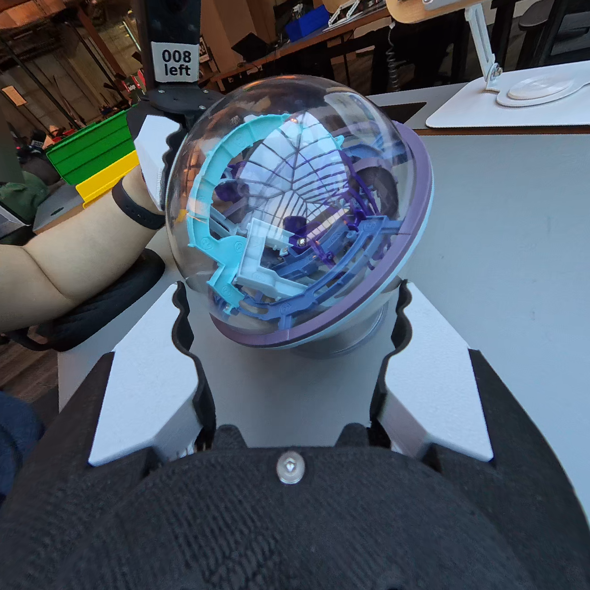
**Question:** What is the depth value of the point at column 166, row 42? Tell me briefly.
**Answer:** Roughly 0.197 m.

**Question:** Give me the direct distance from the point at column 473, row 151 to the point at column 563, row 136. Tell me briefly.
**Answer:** They're about 0.079 m apart.

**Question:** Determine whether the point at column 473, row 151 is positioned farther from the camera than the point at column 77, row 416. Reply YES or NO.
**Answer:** YES.

